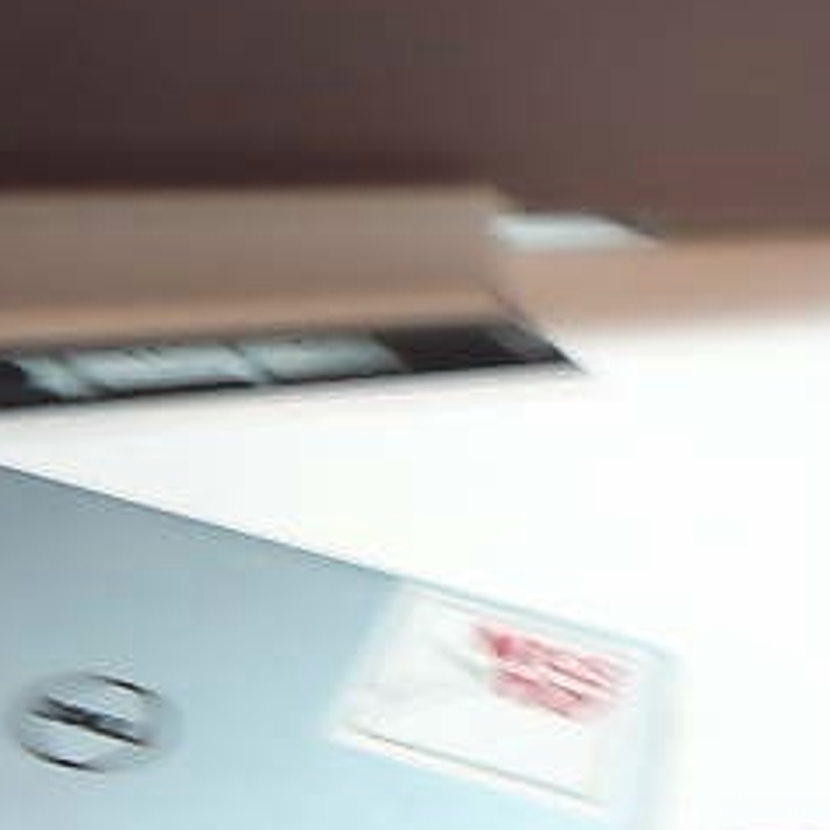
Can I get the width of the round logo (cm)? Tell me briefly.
4.5 cm or so.
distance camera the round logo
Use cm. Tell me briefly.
46.5 cm, roughly.
